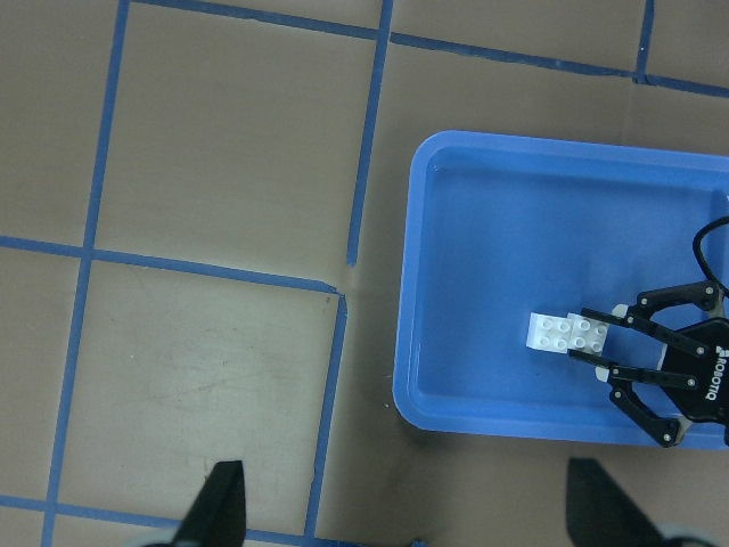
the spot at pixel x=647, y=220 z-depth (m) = 0.499
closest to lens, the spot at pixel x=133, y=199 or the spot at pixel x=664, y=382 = spot at pixel x=664, y=382
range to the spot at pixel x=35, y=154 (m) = 0.482
